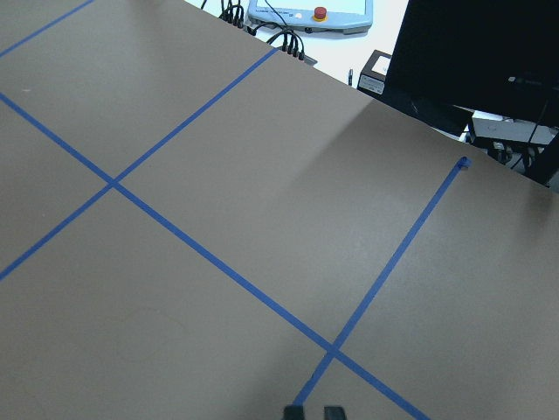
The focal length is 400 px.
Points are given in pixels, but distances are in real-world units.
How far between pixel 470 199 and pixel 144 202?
19.05 inches

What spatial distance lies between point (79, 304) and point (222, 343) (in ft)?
0.630

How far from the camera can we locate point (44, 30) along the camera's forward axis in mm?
795

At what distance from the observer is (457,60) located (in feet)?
2.025

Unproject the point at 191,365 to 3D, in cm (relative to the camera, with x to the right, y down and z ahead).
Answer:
(-10.6, 18.6, 48.0)

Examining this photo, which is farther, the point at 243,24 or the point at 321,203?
the point at 243,24

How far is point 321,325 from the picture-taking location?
505 millimetres

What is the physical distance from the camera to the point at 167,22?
0.811 metres

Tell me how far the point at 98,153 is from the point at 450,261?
55.2cm

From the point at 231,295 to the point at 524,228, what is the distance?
42.6 centimetres

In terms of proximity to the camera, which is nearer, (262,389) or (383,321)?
(262,389)

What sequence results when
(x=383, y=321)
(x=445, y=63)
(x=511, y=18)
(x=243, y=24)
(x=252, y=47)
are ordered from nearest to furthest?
(x=383, y=321) → (x=511, y=18) → (x=445, y=63) → (x=252, y=47) → (x=243, y=24)

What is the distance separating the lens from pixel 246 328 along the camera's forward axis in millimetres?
503

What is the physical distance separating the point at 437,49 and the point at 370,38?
0.373 metres

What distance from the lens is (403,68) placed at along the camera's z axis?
2.152 ft

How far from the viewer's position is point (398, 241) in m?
0.565

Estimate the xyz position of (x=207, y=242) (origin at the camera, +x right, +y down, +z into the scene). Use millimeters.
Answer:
(-102, 47, 561)

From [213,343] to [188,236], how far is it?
153 millimetres

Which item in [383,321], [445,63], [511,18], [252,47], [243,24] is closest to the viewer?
[383,321]

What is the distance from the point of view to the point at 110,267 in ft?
1.776

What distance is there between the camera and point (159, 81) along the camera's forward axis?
0.725 m

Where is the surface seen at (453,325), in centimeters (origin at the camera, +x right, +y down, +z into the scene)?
(21.7, 14.7, 50.7)
